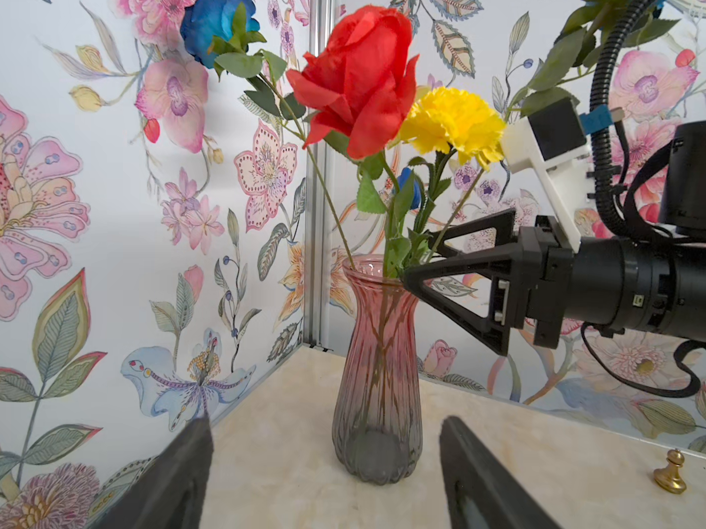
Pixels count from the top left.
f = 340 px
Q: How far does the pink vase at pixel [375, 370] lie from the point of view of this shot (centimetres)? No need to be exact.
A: Approximately 35 cm.
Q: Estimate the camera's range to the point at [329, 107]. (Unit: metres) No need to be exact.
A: Approximately 0.20 m.
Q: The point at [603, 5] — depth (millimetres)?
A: Approximately 204 mm.
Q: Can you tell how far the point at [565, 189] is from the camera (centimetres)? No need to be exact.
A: Approximately 22 cm.
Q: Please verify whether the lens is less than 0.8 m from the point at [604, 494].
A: Yes.
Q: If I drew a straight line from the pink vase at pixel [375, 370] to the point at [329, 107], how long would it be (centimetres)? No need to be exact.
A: Approximately 25 cm.
